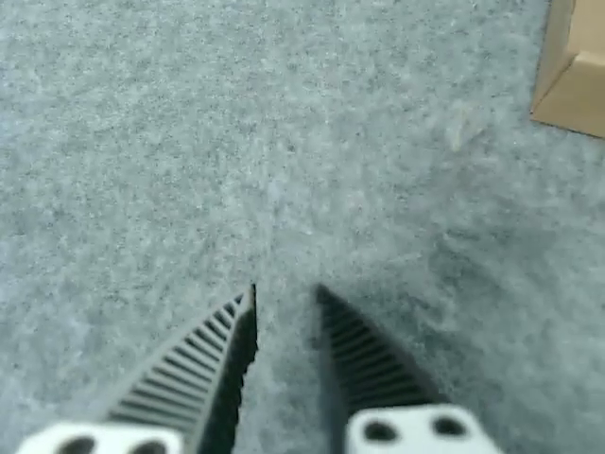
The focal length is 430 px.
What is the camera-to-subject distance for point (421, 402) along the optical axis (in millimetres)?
76

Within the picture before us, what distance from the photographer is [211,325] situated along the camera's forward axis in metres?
0.11

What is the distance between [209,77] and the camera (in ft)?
0.68

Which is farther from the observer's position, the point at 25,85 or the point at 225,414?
the point at 25,85

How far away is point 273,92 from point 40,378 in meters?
0.16

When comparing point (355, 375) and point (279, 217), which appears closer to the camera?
point (355, 375)

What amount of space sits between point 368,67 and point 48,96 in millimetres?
157

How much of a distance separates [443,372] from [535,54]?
14.8 centimetres

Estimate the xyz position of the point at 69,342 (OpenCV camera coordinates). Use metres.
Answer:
(-0.093, 0.045, 0.173)

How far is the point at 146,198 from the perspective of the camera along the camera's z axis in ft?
0.62

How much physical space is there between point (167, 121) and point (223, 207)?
0.05 m

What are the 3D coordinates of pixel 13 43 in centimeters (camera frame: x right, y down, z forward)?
(-15.3, -10.0, 22.7)

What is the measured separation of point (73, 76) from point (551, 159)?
227mm

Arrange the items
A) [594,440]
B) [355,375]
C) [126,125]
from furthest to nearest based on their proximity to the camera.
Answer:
[126,125] → [594,440] → [355,375]

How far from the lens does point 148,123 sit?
0.20 metres

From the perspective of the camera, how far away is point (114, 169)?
19.6 cm

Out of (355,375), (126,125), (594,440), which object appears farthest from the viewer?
(126,125)

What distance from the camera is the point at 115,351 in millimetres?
170

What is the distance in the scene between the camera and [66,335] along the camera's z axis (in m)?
0.17

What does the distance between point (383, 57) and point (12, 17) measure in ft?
0.67

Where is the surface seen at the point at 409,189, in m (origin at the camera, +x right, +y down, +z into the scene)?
(0.046, -0.017, 0.180)

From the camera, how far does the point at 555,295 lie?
163 millimetres
